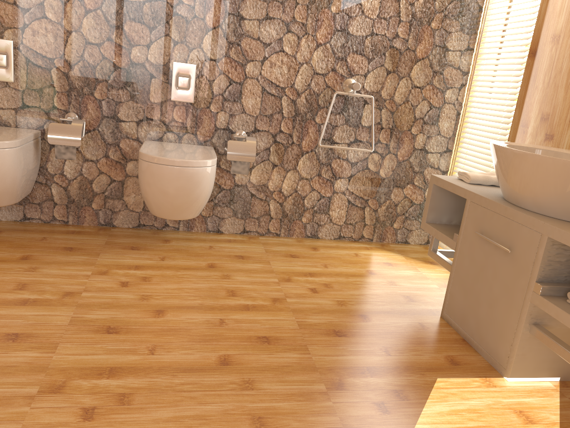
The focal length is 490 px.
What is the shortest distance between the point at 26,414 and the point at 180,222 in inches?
63.7

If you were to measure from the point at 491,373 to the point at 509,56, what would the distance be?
1704mm

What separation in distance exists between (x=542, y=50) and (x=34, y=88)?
250 centimetres

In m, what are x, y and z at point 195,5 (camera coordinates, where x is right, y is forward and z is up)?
(-0.46, 2.52, 1.06)

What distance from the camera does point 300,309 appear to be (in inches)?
81.2

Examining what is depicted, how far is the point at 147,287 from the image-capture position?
2087 mm

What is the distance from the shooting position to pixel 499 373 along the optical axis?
176cm

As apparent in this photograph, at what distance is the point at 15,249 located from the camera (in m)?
2.30

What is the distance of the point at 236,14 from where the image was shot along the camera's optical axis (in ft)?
8.43

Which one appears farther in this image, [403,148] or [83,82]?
[403,148]

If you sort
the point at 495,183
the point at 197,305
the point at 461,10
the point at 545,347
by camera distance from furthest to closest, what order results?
the point at 461,10 → the point at 495,183 → the point at 197,305 → the point at 545,347

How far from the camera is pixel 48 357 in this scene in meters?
1.52

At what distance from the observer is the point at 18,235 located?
2480 millimetres

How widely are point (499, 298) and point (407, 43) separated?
1.61m

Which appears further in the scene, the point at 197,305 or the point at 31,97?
the point at 31,97

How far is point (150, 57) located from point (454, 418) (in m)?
2.15

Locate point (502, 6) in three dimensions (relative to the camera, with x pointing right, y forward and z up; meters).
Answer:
(1.18, 2.68, 1.12)

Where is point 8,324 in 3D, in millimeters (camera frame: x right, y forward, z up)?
(-938, 1673, -374)

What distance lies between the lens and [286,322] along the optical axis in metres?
1.94

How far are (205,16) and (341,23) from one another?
0.73 m

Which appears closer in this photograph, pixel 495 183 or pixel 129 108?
pixel 495 183

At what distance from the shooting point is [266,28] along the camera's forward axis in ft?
8.59

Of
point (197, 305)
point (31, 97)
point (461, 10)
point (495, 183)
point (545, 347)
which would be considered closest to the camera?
point (545, 347)
